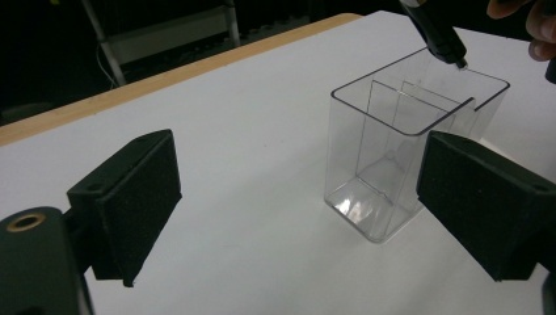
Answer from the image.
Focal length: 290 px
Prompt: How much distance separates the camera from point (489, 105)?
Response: About 0.194 metres from the camera.

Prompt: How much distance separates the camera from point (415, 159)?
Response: About 0.156 metres from the camera.

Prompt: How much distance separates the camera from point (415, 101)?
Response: About 0.199 metres from the camera.

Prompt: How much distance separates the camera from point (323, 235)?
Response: About 0.220 metres from the camera.

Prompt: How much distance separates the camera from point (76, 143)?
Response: About 0.328 metres from the camera.

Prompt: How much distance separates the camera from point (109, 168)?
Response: About 0.068 metres from the camera.

